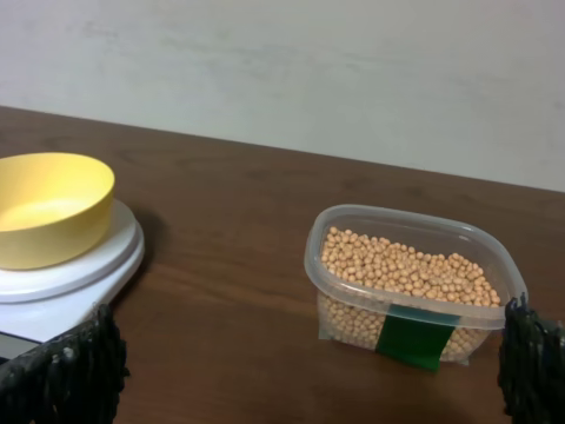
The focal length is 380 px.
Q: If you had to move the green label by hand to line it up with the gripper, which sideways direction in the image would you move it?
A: left
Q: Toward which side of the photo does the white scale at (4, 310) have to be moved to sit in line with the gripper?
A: right
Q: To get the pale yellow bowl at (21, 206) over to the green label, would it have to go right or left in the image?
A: right
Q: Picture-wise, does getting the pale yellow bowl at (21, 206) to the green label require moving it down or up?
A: down
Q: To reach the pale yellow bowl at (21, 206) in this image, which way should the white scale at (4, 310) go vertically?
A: up
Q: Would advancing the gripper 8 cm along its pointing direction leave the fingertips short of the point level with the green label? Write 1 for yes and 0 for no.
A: 1
